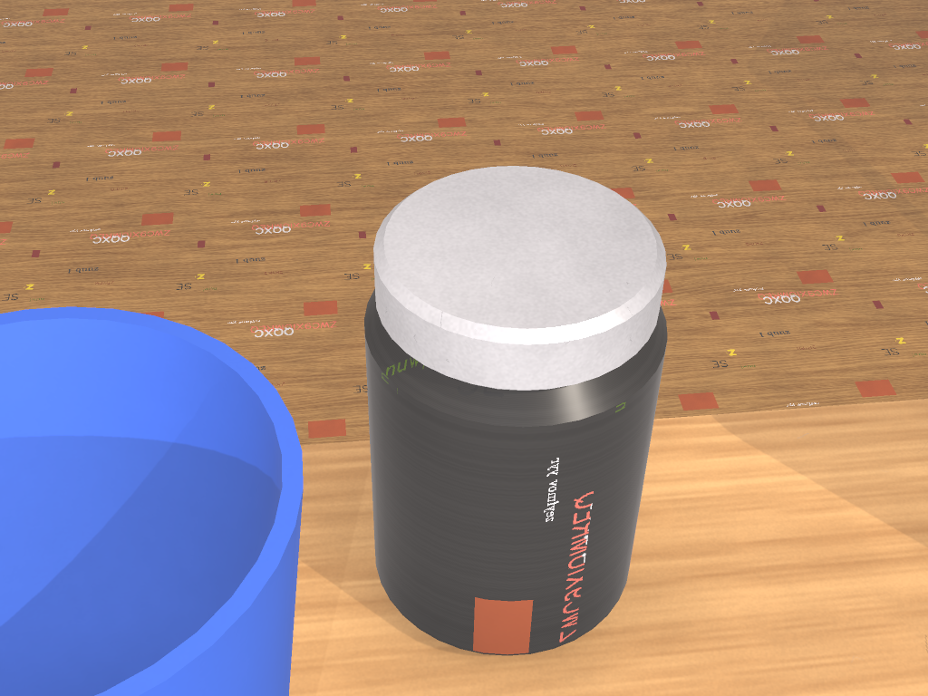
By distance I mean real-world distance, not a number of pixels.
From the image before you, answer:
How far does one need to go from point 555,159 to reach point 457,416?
166.8 cm

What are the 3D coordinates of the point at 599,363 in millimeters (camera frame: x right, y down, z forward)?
(25, 3, 225)

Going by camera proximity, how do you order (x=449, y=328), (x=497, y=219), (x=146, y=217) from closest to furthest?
(x=449, y=328), (x=497, y=219), (x=146, y=217)

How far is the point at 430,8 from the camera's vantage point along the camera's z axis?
7.345 feet

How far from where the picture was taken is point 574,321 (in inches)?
8.63

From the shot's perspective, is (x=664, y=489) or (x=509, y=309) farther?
(x=664, y=489)

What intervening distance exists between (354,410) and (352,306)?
0.194 metres

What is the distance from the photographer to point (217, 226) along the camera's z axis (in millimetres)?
1721

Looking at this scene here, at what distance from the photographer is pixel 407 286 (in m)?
0.226

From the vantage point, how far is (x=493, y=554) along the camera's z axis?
0.826ft

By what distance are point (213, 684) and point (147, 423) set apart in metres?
0.064

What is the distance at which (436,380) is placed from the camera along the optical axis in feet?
0.759

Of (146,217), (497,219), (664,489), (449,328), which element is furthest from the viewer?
(146,217)

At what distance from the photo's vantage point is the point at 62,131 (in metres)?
1.901

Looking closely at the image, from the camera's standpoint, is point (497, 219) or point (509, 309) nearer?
point (509, 309)

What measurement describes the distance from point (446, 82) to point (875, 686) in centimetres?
183.6

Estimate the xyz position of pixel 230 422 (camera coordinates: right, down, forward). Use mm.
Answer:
(-38, 12, 201)

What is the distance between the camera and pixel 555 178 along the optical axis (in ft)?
0.832

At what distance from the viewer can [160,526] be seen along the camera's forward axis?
227 mm

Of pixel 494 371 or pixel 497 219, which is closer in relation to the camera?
pixel 494 371

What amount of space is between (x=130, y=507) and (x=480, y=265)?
0.079 meters

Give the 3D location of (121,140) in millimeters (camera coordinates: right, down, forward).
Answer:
(-524, -318, 1886)

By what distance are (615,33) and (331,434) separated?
1.090 metres
